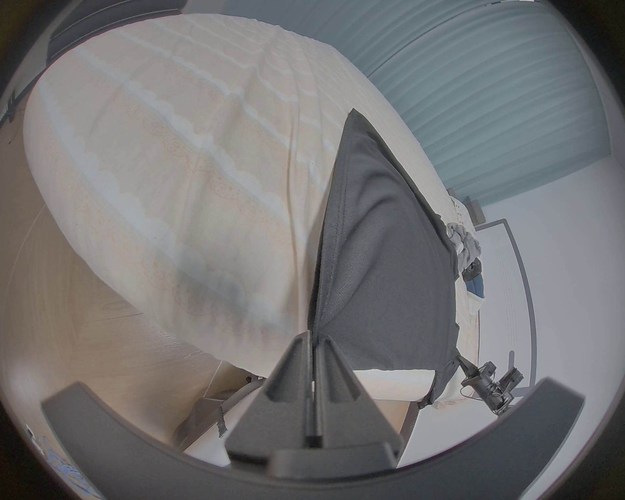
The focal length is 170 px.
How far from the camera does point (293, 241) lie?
142 millimetres

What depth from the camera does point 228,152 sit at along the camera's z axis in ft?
0.401

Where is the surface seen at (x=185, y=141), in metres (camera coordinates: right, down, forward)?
(-0.102, -0.087, 0.101)

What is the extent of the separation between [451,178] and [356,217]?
1921mm

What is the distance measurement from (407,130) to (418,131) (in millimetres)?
624

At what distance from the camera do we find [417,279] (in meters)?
0.240

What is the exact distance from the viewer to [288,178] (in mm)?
155

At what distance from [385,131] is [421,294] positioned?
48.7 centimetres

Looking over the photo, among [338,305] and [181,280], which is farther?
[338,305]

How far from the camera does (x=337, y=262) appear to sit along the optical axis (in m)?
0.150

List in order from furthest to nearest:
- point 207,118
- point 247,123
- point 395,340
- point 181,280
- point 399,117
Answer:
point 399,117
point 395,340
point 247,123
point 207,118
point 181,280

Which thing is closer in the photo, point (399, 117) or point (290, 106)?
point (290, 106)

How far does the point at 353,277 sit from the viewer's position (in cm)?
15.5

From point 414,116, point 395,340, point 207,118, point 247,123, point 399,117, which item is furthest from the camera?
point 414,116

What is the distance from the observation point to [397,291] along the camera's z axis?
0.656 feet

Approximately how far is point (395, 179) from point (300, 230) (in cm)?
24.7

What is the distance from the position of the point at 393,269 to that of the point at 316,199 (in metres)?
0.130

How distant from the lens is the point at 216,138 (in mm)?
117

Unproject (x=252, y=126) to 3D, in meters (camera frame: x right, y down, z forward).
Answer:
(-0.060, -0.126, 0.143)

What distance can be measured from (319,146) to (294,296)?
17.7 cm

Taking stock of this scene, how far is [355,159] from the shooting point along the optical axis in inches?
8.64

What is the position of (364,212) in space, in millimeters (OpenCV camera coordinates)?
(63, -45, 195)

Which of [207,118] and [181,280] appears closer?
[181,280]
